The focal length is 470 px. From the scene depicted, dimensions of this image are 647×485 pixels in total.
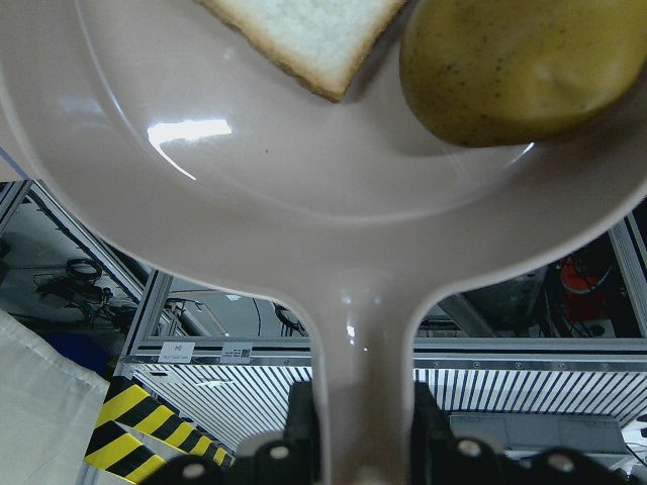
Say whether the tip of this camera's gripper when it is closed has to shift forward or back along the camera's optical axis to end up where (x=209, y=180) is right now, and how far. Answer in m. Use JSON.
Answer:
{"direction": "forward", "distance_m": 0.022}

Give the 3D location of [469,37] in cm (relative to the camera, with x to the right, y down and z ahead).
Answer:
(4.6, -6.6, 15.0)

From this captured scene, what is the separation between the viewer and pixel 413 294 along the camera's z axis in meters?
0.13

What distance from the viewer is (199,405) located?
122.7 cm

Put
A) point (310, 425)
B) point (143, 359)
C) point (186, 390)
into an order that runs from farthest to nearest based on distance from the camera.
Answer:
point (186, 390)
point (143, 359)
point (310, 425)

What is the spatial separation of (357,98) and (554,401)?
3.546 feet

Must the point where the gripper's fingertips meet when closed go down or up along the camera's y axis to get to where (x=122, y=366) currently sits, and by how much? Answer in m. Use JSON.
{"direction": "down", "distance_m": 0.216}

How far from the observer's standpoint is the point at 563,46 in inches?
5.64

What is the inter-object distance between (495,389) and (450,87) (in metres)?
0.99

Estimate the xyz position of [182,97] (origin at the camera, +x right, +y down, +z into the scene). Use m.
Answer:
(-0.054, -0.055, 0.179)

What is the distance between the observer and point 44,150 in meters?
0.14

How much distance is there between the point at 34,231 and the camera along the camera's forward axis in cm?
164.5

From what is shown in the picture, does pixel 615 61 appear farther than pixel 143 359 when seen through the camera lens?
No

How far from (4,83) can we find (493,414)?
1199mm

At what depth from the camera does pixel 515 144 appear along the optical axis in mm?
167

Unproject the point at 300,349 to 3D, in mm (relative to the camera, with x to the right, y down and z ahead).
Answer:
(-53, 228, 1004)

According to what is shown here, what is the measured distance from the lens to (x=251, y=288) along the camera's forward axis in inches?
5.37

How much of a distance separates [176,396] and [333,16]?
1.19 meters

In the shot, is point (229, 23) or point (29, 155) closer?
point (29, 155)

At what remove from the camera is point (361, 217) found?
0.18 meters

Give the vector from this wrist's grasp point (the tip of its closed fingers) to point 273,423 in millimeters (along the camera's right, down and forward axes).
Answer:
(-158, 450, 1156)

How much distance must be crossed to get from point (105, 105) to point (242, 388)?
3.370ft

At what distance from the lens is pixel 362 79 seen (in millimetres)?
172

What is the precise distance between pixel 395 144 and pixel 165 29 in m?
0.10

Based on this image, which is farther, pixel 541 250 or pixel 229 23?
pixel 229 23

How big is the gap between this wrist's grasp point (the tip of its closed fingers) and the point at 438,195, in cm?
8.5

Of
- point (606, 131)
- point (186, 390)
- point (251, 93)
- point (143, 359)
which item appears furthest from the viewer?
point (186, 390)
